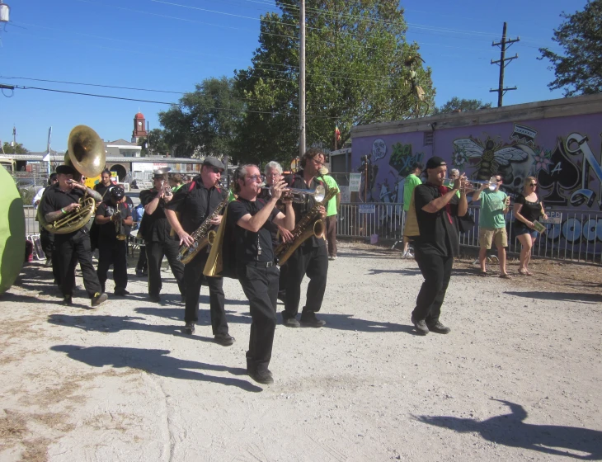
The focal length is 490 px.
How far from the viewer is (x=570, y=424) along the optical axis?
3.60 metres

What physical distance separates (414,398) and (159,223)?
4.28 m

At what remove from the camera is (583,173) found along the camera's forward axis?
11812 millimetres

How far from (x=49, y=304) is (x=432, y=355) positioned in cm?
525

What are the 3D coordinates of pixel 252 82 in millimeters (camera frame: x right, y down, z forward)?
(-3058, -9383, 31125)

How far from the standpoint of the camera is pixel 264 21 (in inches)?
1206

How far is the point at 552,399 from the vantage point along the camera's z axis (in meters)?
3.98

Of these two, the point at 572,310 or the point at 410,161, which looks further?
the point at 410,161

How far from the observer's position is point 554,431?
11.5ft

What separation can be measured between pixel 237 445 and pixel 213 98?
60.4m

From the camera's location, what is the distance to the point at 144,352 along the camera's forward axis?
5074mm

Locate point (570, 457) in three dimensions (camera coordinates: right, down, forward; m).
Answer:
(1.75, 1.47, 3.19)

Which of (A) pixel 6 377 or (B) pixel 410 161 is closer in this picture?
(A) pixel 6 377

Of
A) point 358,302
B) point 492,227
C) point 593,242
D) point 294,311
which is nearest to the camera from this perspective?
point 294,311

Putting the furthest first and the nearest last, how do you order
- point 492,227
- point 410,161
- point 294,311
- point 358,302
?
1. point 410,161
2. point 492,227
3. point 358,302
4. point 294,311

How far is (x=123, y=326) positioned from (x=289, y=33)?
2795cm

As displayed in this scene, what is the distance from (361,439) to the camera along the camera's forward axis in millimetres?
3393

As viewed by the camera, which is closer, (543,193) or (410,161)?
(543,193)

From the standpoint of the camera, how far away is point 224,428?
3.53 m

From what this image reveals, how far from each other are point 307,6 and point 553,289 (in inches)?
1131

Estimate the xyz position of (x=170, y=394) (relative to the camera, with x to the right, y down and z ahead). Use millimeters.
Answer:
(-1092, 1367, 4102)

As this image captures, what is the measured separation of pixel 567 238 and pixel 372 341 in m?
7.81

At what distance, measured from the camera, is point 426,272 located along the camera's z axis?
5.46 metres
